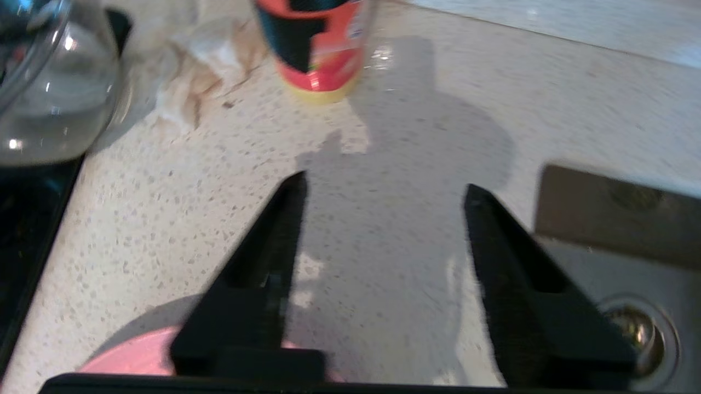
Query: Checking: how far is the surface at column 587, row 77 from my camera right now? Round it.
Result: 25 cm
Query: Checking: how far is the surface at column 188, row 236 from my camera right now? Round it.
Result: 21 cm
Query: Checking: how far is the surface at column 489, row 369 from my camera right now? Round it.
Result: 21 cm
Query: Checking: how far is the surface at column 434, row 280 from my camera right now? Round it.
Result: 22 cm
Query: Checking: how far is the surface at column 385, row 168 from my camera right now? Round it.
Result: 23 cm
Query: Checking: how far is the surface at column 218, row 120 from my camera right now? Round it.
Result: 23 cm
